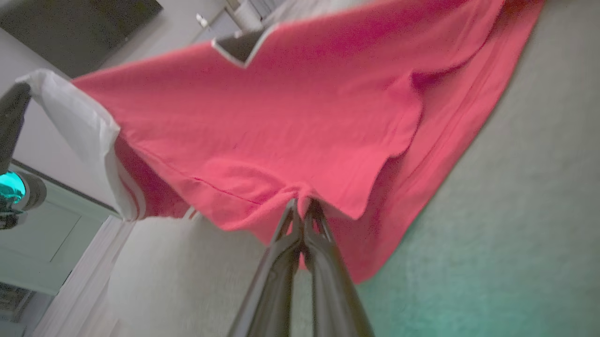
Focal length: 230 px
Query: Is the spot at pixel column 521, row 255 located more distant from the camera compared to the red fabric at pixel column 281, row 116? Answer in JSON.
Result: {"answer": false}
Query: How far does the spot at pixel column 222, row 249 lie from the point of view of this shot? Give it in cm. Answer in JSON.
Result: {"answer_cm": 21.3}
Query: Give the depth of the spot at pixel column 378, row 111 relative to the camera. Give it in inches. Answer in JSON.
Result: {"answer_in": 6.3}
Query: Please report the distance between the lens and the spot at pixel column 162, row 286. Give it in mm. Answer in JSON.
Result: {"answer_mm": 270}
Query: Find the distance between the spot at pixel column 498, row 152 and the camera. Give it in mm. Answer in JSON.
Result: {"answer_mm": 100}
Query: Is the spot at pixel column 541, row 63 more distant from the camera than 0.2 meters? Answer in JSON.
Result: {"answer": false}
